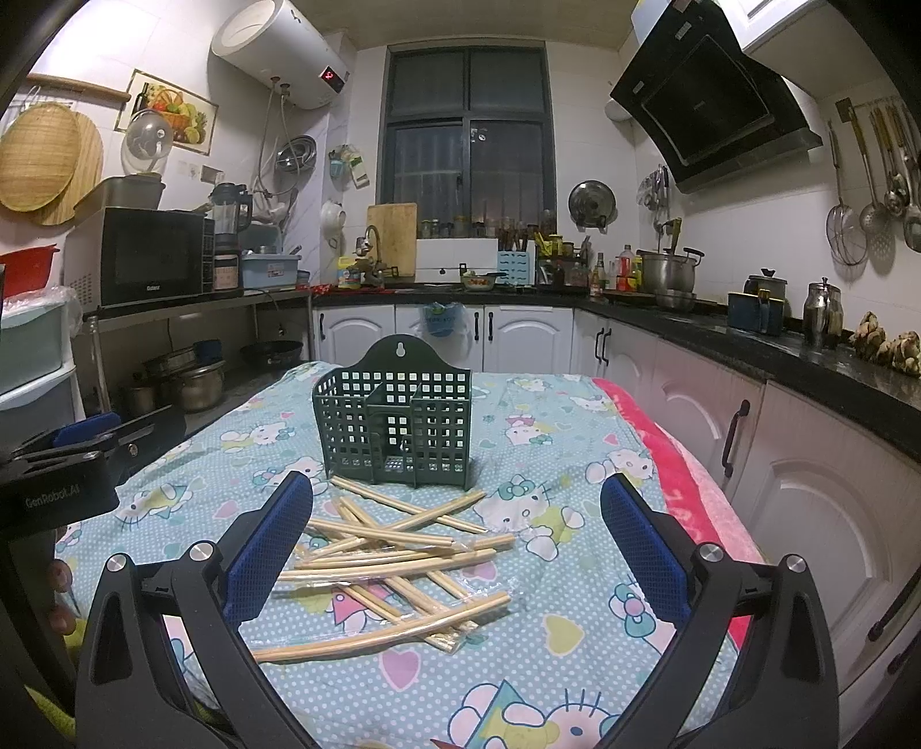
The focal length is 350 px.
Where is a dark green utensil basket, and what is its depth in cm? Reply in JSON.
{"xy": [391, 414], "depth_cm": 37.7}
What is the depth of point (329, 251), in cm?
192.8
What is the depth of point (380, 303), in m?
1.590
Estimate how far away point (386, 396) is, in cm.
43.7
